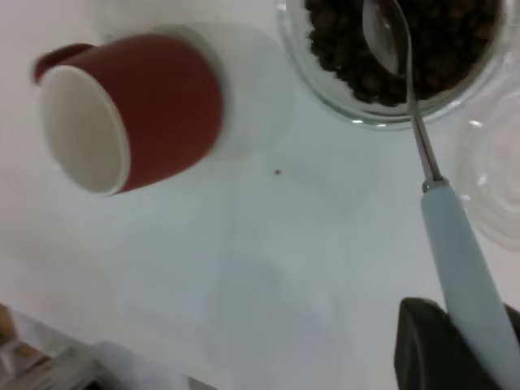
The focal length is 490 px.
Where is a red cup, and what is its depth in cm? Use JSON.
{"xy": [137, 110], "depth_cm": 27.2}
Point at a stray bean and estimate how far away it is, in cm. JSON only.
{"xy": [278, 171], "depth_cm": 33.1}
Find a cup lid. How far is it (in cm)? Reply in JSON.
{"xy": [496, 179], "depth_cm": 25.5}
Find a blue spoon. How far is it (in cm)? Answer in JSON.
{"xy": [454, 235], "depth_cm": 11.5}
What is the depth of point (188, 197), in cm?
39.2
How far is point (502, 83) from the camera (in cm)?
23.6
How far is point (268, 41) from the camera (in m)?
0.297
